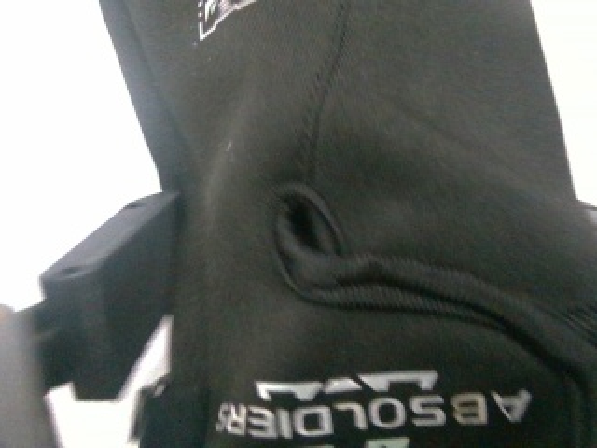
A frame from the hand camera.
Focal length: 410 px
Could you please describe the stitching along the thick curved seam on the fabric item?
The seam has a ridged look, with rows of short, closely spaced stitches.
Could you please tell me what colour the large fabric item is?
Black
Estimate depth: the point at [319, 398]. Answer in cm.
6.4
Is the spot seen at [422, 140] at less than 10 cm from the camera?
Yes
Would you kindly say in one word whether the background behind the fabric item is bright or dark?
Bright
